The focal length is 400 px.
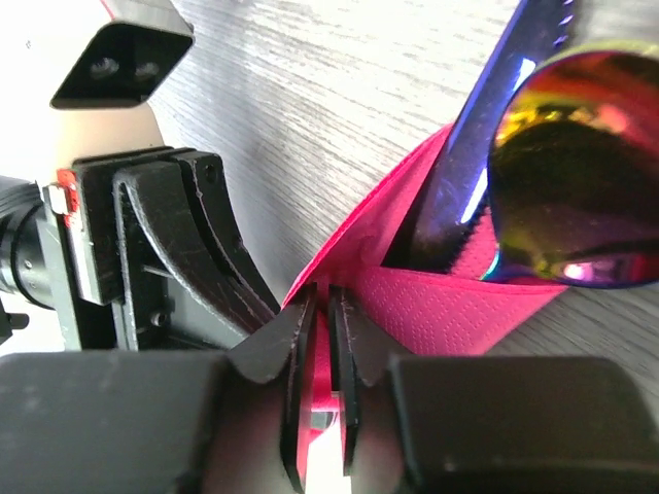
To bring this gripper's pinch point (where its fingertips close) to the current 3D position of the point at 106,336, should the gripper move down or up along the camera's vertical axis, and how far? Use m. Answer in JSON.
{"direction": "down", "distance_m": 0.018}

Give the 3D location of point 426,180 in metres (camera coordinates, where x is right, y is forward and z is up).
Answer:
(0.025, 0.104, 0.017)

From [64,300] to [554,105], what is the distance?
0.162 m

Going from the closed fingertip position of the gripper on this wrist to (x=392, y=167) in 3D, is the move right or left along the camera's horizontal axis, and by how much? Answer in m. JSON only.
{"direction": "right", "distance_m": 0.021}

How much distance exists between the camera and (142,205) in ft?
0.441

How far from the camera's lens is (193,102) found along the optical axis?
0.707 feet

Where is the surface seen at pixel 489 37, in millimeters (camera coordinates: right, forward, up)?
(34, 85, 45)

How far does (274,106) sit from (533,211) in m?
0.112

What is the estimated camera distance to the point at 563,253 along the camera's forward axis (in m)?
0.074

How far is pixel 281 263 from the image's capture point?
19.8 cm

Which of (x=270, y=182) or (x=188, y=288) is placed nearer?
(x=188, y=288)

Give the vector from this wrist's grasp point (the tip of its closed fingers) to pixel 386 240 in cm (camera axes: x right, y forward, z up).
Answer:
(1.9, -3.1, 2.0)

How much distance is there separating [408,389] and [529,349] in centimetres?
8.2

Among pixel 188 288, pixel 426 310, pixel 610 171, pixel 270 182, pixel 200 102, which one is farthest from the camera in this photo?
pixel 200 102

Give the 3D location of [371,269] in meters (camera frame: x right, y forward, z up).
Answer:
(0.012, 0.125, -0.007)

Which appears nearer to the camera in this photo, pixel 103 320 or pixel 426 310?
pixel 426 310

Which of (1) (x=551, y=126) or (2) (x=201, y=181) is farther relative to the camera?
(2) (x=201, y=181)

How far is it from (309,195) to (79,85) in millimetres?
85

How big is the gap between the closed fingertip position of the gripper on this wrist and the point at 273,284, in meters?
0.070

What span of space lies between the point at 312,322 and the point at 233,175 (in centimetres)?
11.7

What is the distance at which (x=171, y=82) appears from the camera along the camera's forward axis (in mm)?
229

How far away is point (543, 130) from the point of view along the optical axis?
0.068 m

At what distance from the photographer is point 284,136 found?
15.8cm

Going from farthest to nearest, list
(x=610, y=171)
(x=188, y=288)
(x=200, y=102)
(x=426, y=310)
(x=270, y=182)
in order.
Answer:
(x=200, y=102) > (x=270, y=182) > (x=188, y=288) > (x=426, y=310) > (x=610, y=171)

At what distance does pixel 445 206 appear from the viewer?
0.329 feet

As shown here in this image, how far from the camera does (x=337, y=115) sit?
131mm
